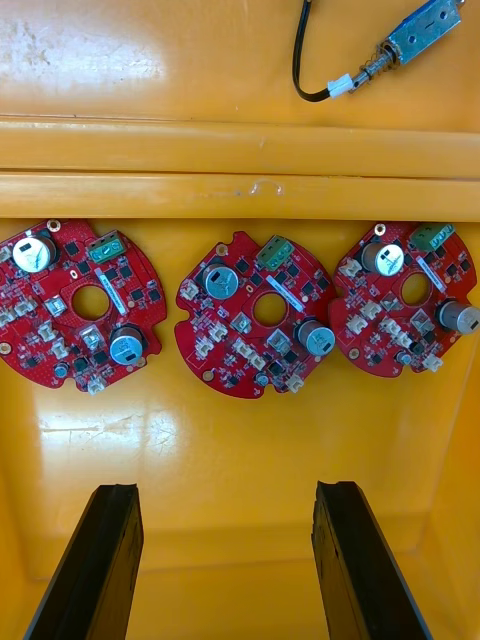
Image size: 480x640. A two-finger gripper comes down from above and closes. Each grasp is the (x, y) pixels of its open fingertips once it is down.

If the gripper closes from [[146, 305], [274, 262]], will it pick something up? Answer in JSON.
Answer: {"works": true}

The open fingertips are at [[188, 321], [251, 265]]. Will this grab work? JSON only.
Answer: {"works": true}

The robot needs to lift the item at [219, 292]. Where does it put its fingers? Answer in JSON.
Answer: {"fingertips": [[207, 248], [224, 311]]}

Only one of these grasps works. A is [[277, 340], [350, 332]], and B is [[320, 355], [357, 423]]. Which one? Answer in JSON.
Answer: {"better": "A", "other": "finger_hits_object"}

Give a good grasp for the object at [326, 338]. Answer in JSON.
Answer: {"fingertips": [[290, 361], [337, 310]]}

